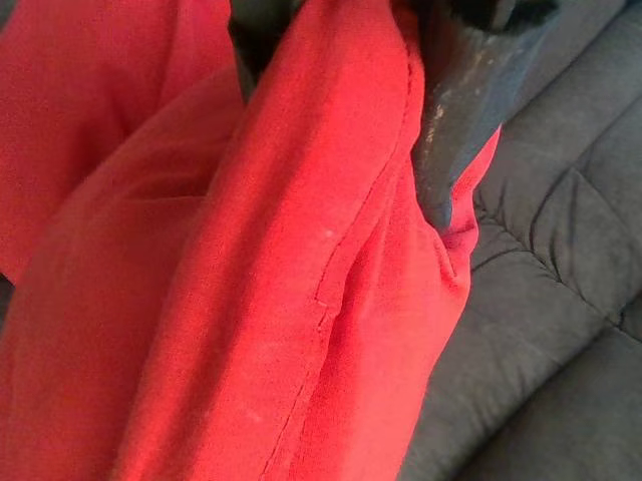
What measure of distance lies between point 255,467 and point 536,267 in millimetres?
648

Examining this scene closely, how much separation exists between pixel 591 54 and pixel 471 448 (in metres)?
0.664

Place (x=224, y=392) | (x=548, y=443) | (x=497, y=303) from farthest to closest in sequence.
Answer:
(x=497, y=303)
(x=548, y=443)
(x=224, y=392)

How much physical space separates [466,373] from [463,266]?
1.703ft

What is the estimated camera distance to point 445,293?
96 millimetres

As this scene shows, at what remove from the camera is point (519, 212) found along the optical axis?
0.643 m

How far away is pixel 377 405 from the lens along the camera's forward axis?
0.075m

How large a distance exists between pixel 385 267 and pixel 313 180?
2.4 cm

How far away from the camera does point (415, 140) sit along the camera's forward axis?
0.212ft

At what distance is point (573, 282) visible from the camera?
599 millimetres

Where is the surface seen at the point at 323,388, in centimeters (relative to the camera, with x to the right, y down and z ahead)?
(0.0, 2.5, 6.8)

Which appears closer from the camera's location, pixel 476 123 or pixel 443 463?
pixel 476 123

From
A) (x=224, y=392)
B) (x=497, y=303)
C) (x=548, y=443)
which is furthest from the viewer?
(x=497, y=303)

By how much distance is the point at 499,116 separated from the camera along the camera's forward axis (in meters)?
0.064

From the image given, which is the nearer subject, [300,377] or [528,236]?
[300,377]

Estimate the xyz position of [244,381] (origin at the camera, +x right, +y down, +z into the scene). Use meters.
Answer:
(-0.012, 0.021, 0.062)

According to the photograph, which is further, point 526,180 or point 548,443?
point 526,180

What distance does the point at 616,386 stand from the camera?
1.691ft

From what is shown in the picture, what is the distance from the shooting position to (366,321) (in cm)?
7.1

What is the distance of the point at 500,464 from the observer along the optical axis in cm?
51.6

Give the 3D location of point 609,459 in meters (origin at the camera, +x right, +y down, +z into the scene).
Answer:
(0.346, 0.259, 0.473)

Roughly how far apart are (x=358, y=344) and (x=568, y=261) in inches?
25.65

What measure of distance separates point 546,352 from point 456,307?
55.8 centimetres
